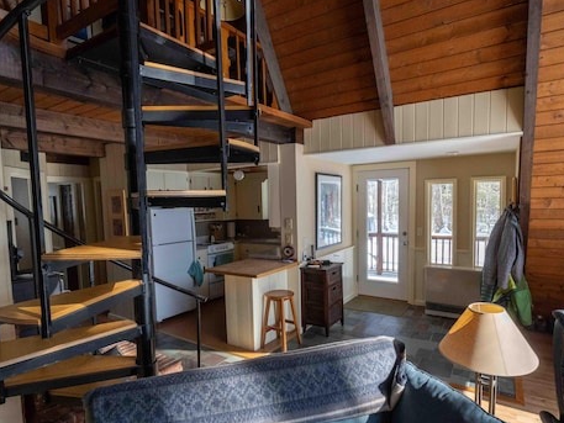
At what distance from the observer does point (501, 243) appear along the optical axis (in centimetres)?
336

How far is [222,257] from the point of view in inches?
228

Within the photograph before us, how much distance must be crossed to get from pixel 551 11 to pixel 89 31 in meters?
3.35

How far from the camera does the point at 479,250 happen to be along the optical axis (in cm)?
465

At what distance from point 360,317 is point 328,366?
3023 mm

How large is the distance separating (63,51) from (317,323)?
342cm

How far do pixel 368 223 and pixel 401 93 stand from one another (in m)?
2.46

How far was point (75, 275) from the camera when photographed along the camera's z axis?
5155 mm

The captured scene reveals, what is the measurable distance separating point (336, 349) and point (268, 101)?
287cm

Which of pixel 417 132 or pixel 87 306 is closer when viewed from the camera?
pixel 87 306

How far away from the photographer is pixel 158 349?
3735mm

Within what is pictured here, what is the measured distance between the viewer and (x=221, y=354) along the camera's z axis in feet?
11.7

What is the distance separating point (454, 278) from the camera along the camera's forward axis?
4427 millimetres

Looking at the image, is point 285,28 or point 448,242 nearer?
point 285,28

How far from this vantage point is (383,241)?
5.41 m

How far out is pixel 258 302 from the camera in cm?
367

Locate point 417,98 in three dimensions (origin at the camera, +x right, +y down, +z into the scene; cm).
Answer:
(128, -106, 340)

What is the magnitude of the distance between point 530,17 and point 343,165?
2.99 meters

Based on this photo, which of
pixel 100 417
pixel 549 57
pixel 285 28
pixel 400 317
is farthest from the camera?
pixel 400 317

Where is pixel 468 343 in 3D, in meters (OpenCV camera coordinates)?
(0.83, 0.59, 1.54)

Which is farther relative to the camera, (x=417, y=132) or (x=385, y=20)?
(x=417, y=132)

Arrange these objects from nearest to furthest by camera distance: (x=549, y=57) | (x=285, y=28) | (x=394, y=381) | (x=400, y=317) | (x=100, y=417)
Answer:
1. (x=100, y=417)
2. (x=394, y=381)
3. (x=549, y=57)
4. (x=285, y=28)
5. (x=400, y=317)

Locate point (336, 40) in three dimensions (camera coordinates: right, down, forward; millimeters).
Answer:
(480, -1487, 3218)
